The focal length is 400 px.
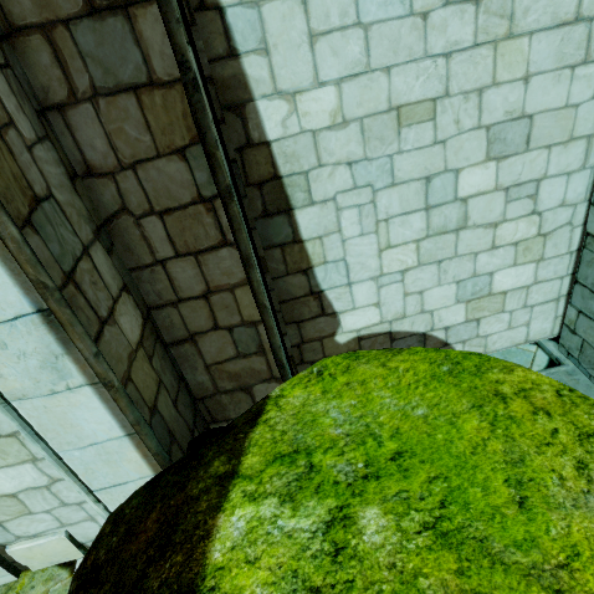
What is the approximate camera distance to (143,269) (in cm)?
322

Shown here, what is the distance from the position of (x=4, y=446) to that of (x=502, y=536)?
349cm

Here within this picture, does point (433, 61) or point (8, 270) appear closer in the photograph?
point (8, 270)

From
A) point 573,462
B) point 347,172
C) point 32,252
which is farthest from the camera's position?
point 347,172

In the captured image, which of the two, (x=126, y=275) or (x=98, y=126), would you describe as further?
(x=126, y=275)

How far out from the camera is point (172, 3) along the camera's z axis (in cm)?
234

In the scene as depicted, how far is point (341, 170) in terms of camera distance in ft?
12.2

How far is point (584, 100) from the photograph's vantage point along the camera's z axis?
367cm

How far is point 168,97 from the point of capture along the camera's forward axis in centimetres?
260

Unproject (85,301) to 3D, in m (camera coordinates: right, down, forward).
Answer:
(-1.28, 0.03, 2.44)

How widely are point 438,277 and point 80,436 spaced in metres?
3.77

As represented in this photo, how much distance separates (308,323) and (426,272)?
4.81ft

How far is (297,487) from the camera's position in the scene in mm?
1372

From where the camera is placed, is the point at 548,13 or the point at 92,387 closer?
the point at 92,387

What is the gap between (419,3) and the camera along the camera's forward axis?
3098mm

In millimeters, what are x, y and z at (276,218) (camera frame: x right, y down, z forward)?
(-194, -768, 3887)

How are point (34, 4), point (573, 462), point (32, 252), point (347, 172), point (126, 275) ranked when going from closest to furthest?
point (573, 462) < point (32, 252) < point (34, 4) < point (126, 275) < point (347, 172)

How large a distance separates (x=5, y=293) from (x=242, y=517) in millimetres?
1714

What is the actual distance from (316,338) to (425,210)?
74.8 inches

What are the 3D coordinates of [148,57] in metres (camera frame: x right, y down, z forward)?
(-0.91, -1.47, 2.47)

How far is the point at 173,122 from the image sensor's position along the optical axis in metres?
2.69

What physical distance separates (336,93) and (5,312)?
2878mm

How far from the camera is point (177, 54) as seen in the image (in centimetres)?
247
